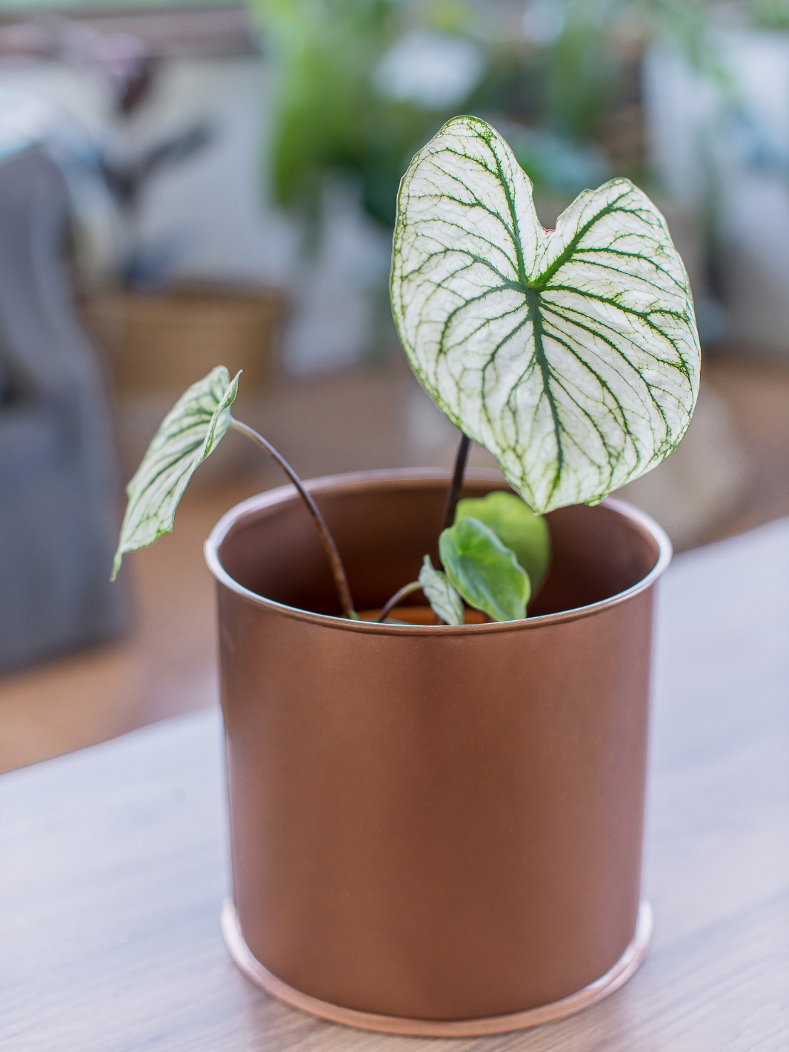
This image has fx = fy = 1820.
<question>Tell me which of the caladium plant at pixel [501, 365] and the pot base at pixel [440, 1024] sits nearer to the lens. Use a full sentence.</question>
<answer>Checking the caladium plant at pixel [501, 365] against the pot base at pixel [440, 1024], the one with less depth is the caladium plant.</answer>
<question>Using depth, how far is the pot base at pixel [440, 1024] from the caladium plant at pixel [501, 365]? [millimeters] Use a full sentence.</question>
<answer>Between the pot base at pixel [440, 1024] and the caladium plant at pixel [501, 365], the distance is 219 mm.</answer>
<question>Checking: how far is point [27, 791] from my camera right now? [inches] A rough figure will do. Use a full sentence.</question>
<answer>The distance between the lens and point [27, 791] is 28 in.</answer>
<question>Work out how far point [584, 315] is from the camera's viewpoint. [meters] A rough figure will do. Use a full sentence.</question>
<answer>The depth of point [584, 315] is 0.49 m.</answer>
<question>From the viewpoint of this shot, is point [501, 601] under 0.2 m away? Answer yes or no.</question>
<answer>No</answer>
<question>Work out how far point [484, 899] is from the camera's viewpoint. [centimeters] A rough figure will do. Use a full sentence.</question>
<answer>In camera coordinates, point [484, 899] has a depth of 55 cm.</answer>
